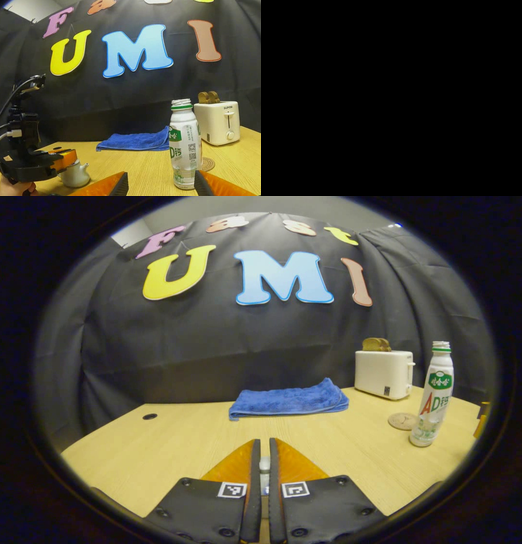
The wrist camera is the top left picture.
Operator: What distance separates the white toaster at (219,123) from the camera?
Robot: 14.3 inches
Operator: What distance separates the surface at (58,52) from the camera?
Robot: 31.0 inches
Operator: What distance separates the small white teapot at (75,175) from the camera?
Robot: 10.0 inches
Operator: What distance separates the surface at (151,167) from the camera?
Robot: 12.8 inches
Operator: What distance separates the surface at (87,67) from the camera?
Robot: 28.3 inches
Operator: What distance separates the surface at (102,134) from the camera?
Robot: 28.1 inches
